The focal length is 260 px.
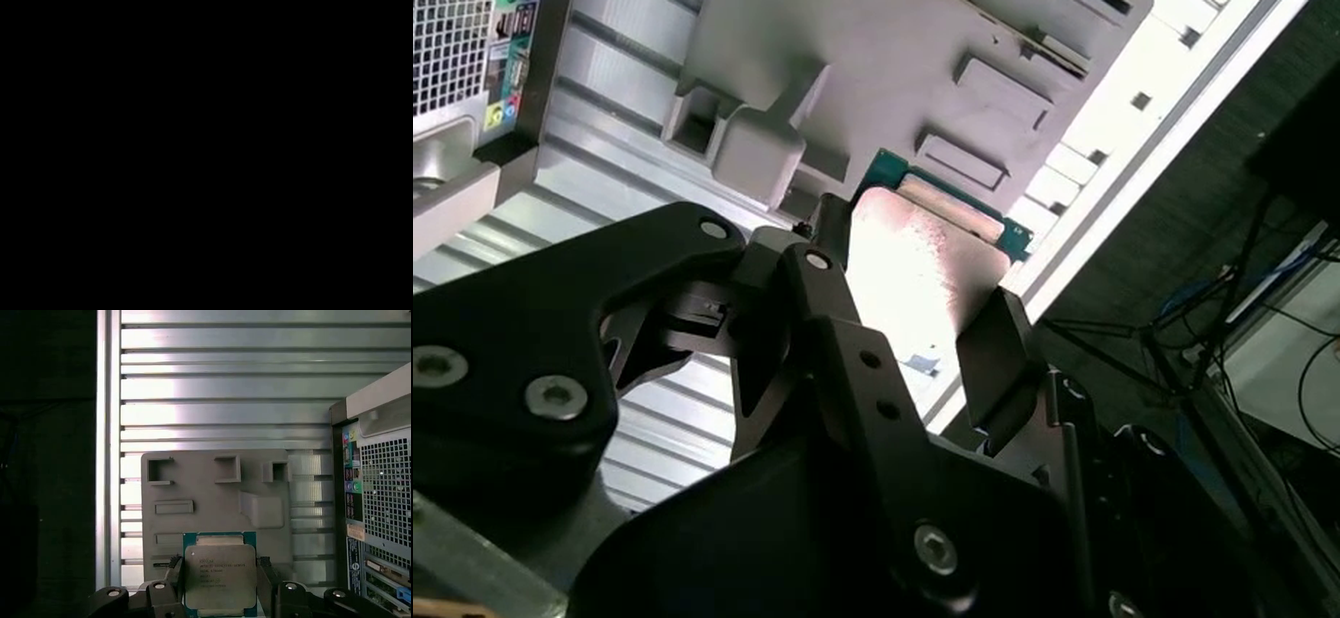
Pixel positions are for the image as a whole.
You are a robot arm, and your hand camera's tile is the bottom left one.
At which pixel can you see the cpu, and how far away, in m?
(220, 579), 0.150 m

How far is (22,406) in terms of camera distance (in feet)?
4.006

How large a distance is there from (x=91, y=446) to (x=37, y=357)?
524 mm

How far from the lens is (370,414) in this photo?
312mm

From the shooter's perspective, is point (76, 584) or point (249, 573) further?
point (76, 584)

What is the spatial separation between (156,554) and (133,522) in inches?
2.30

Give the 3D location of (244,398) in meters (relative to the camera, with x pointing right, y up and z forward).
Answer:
(0.061, 0.106, 0.388)

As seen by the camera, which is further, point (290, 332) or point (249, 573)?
point (290, 332)

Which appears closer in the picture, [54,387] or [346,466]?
[346,466]

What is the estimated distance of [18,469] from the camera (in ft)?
3.975

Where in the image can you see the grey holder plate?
(212, 496)

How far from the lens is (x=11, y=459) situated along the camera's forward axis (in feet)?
3.980

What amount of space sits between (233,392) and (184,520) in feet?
0.674

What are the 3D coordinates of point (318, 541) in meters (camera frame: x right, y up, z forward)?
(0.171, -0.112, 0.380)

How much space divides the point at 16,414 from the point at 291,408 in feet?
4.425

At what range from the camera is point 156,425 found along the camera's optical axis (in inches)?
15.20

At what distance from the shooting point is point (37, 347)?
48.69 inches

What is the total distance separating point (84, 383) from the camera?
122.9 cm

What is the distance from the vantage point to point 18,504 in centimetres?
120.1
